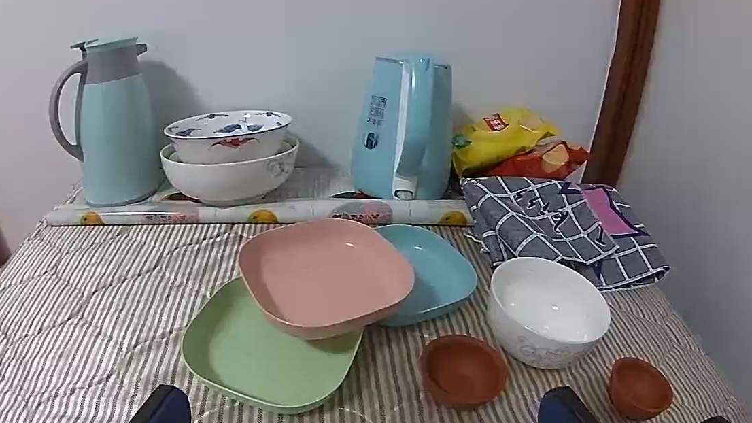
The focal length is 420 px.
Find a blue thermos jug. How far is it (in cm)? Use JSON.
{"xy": [404, 127], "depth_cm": 50.8}
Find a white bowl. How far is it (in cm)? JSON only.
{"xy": [543, 311], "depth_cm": 40.2}
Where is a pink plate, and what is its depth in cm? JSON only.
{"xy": [328, 277], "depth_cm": 39.4}
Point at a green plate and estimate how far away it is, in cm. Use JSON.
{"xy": [249, 360], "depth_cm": 34.5}
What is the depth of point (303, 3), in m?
0.535
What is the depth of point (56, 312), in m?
0.360
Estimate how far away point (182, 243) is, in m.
0.477
